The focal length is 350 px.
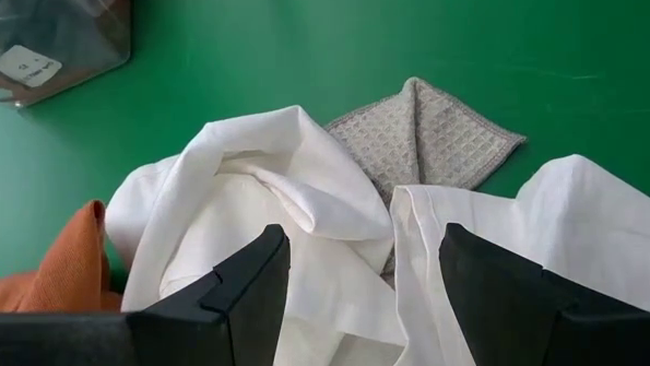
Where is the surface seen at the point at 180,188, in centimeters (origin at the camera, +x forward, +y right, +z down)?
(17.2, -7.0, 0.3)

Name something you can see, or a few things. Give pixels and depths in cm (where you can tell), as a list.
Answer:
- grey plaid towel [426,134]: 21.7 cm
- crumpled white towel [261,210]

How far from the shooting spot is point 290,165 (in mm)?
201

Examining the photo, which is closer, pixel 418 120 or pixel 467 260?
pixel 467 260

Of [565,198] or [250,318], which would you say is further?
[565,198]

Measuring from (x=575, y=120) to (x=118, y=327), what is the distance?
0.24 metres

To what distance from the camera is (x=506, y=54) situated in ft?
0.78

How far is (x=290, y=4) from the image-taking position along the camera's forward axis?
31.6 centimetres

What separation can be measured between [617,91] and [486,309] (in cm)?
20.5

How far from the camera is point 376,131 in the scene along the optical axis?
22.7cm

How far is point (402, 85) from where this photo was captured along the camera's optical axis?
0.25 metres

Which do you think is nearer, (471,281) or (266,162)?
(471,281)

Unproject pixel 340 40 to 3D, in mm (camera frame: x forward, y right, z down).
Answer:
(282, 12, -114)

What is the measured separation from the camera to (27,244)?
28.8 cm

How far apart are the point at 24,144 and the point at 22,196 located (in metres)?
0.06

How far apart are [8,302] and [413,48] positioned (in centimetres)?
34.2

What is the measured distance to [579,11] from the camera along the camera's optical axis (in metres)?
0.23

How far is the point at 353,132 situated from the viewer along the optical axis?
0.23 m
